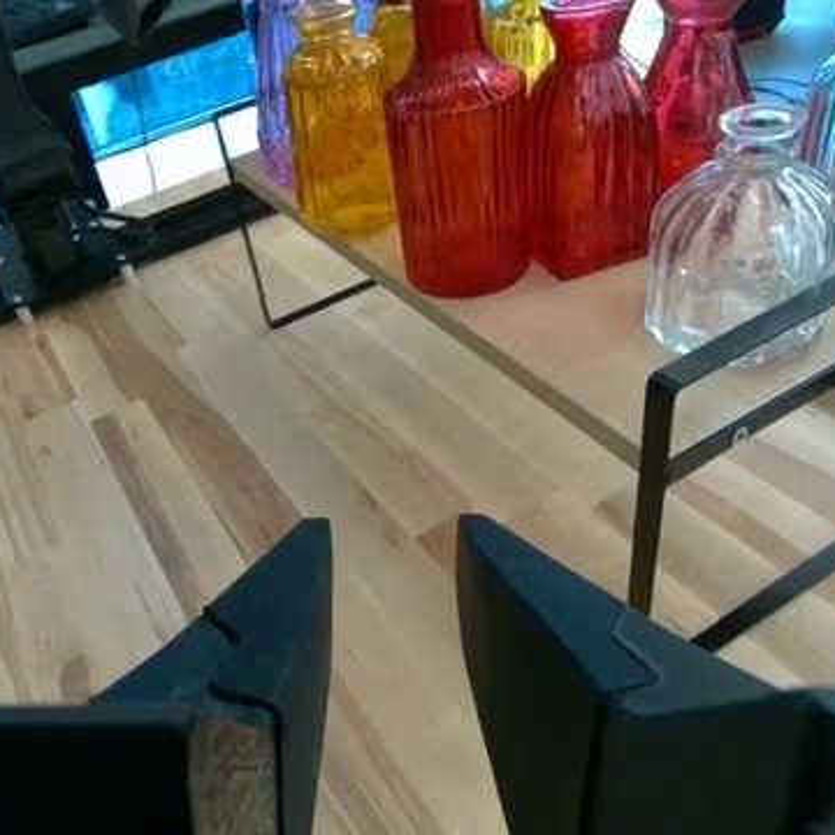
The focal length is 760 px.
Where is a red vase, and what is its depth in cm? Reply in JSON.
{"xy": [458, 103], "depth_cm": 30.1}
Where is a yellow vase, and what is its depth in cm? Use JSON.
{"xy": [335, 68], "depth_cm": 37.0}
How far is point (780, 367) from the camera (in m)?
0.27
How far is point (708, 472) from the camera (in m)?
0.43
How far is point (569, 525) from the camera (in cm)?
42.4
